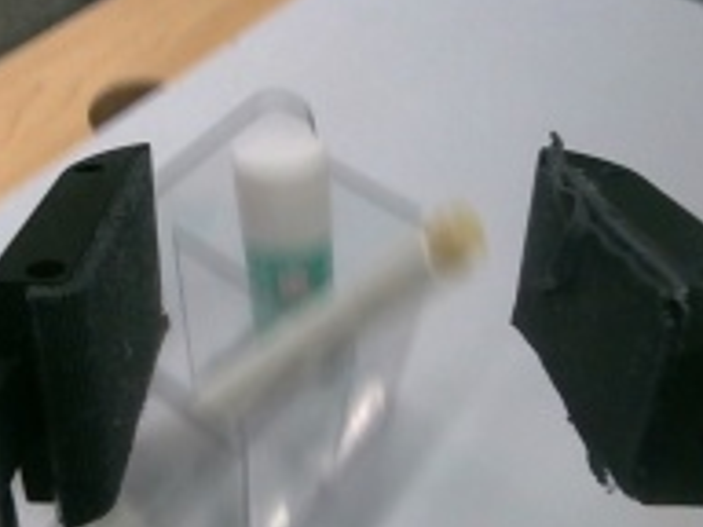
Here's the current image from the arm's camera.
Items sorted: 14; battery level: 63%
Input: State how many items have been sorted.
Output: 14 items
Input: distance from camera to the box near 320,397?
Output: 18.9 centimetres
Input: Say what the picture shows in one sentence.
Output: A gripper's two black fingers are on either side of a clear container holding a white and green tube and a pale stick with a yellowish tip.
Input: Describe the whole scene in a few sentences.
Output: Two dark gripper fingers frame a clear plastic container on a white surface. Inside it stands a white and green tube, and a blurry pale stick with a yellowish end leans across it. A strip of light wood with a dark rounded hole shows at the upper left.
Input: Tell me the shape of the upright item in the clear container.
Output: It is a cylinder.
